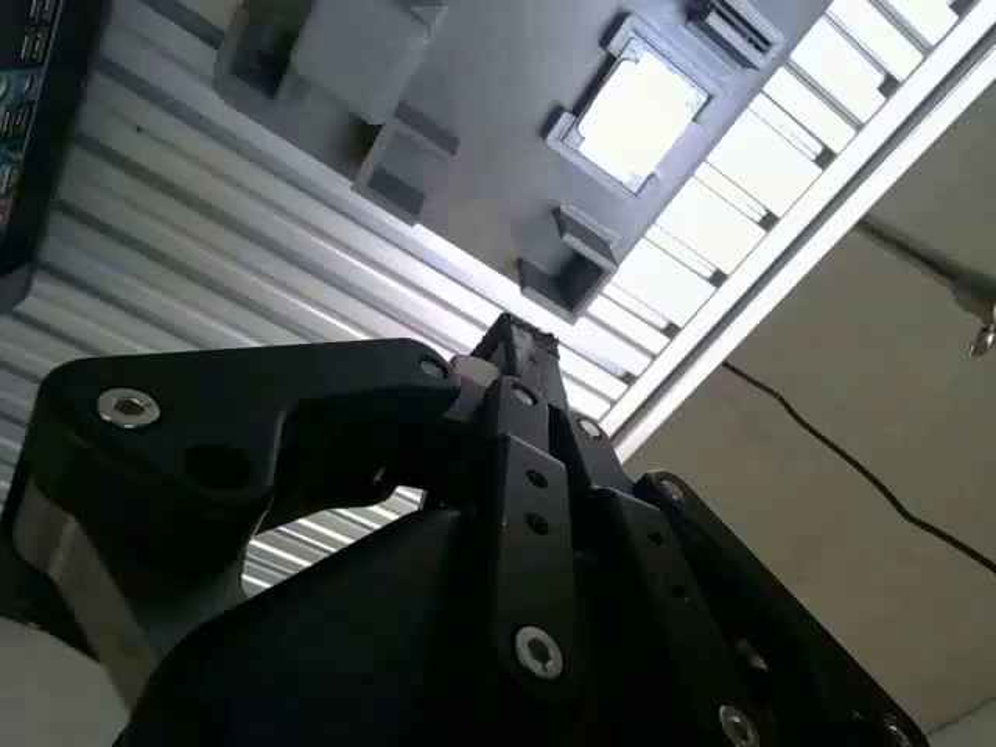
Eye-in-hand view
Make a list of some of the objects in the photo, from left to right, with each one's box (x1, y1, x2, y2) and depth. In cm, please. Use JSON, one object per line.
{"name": "black electronic device", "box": [0, 316, 928, 747], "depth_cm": 7.0}
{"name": "light gray plastic part", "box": [215, 0, 311, 106], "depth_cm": 25.9}
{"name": "light gray plastic part", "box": [291, 0, 445, 124], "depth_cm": 15.8}
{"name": "light gray plastic part", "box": [353, 103, 459, 224], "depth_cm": 30.4}
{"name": "light gray plastic part", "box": [518, 207, 618, 322], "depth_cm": 32.1}
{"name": "light gray plastic part", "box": [545, 14, 724, 201], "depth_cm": 27.1}
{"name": "thin black cable", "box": [856, 218, 959, 283], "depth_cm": 52.3}

